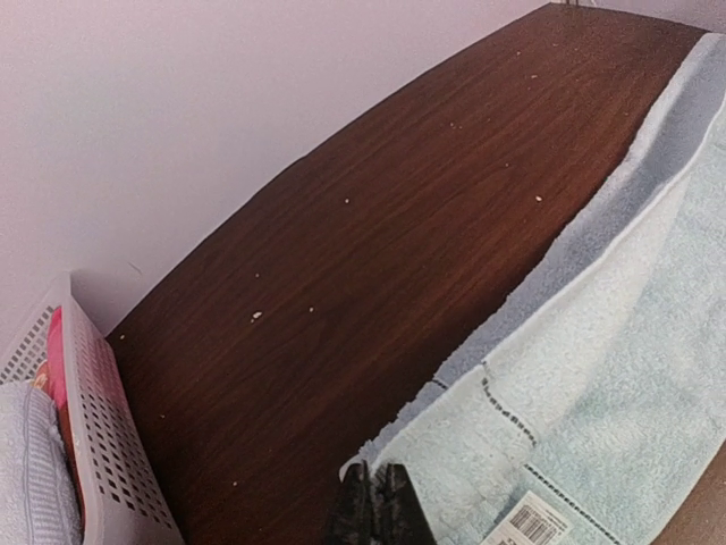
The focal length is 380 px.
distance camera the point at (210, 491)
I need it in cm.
23.0 centimetres.
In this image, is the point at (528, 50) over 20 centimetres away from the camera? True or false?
True.
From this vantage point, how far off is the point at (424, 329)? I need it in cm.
24.8 centimetres.
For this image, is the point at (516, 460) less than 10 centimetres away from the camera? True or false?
False.
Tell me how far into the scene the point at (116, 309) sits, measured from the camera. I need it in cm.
39.9 centimetres.
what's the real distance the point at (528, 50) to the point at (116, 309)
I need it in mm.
643 millimetres.
